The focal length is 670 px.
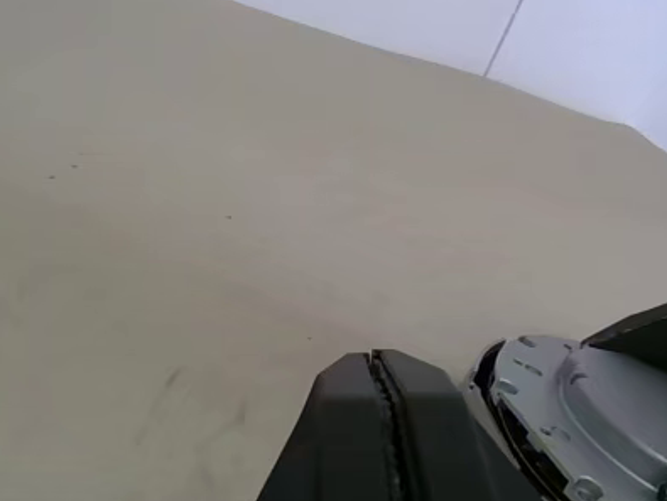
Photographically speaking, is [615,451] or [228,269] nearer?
[615,451]

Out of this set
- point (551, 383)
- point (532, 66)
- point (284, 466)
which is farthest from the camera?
point (532, 66)

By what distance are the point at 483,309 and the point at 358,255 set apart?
6.0 centimetres

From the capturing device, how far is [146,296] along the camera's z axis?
212mm

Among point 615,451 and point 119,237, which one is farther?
point 119,237

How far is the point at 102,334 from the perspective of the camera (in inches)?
7.44

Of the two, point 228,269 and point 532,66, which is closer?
point 228,269

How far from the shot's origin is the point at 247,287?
238 millimetres

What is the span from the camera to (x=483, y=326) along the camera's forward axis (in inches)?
10.99

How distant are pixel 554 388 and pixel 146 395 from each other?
0.112 m

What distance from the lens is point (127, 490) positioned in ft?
0.476

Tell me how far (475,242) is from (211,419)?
219mm

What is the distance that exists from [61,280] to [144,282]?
0.088ft

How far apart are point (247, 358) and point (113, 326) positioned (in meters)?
0.041

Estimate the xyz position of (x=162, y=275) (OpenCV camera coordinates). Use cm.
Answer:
(-5.8, 0.9, 22.5)

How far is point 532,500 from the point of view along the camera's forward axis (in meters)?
0.065

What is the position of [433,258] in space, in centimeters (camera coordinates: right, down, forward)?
(4.8, 0.5, 32.1)

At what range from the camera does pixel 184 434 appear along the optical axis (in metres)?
0.167

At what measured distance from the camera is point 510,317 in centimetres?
29.5

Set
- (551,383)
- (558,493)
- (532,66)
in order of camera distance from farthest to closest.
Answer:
(532,66) > (551,383) > (558,493)

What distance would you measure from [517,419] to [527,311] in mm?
147

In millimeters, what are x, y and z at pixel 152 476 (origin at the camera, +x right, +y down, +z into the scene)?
(-43, 54, 151)

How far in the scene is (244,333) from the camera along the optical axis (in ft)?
0.701
